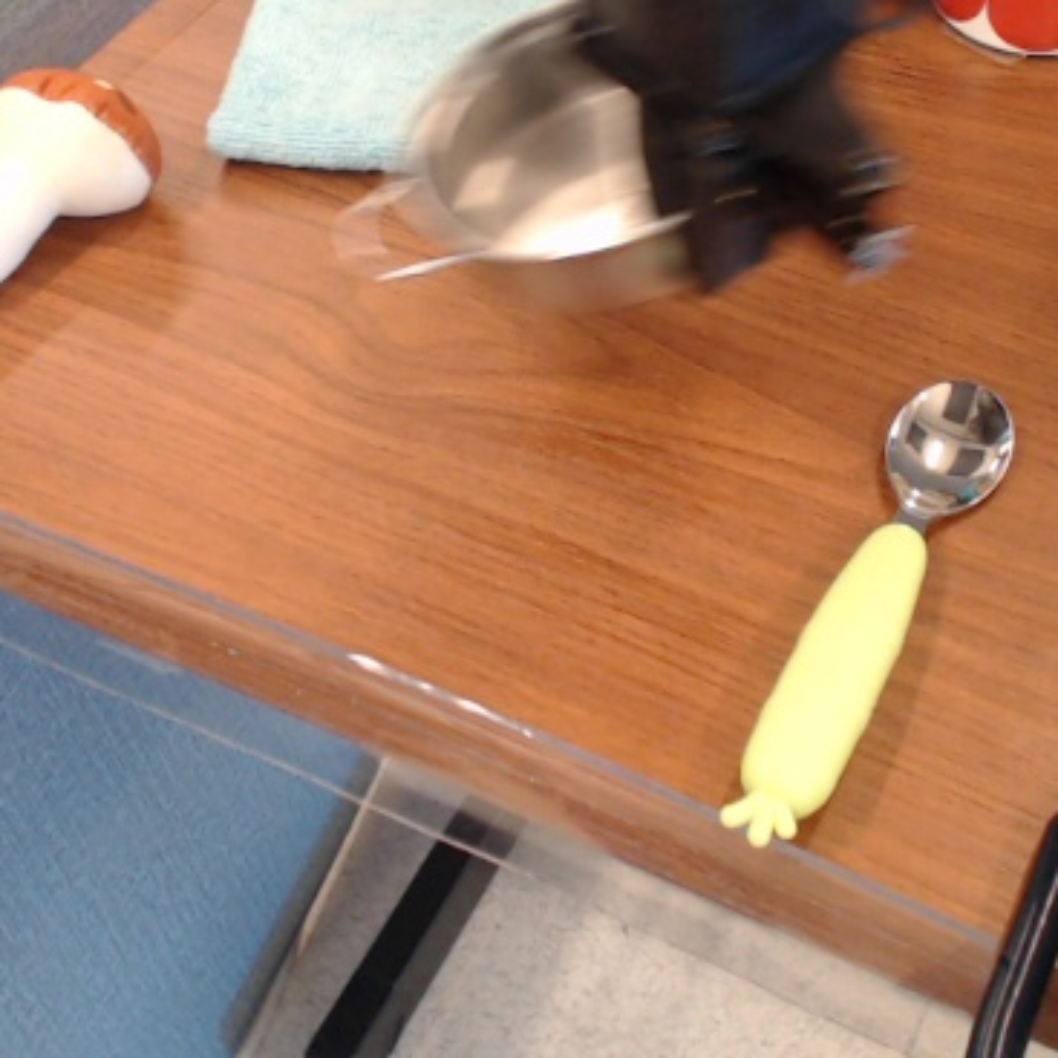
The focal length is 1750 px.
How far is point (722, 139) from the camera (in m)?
0.40
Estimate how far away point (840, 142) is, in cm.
37.3
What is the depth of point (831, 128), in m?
0.38
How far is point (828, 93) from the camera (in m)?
0.38
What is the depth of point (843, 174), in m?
0.37
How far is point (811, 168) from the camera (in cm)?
36.9
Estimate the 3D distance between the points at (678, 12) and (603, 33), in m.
0.06
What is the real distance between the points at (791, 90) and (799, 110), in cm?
0.7
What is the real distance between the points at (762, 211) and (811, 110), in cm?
2.9
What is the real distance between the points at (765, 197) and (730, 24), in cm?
4.7
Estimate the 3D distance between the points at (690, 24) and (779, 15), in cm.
1.9
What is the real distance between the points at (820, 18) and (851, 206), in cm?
4.3
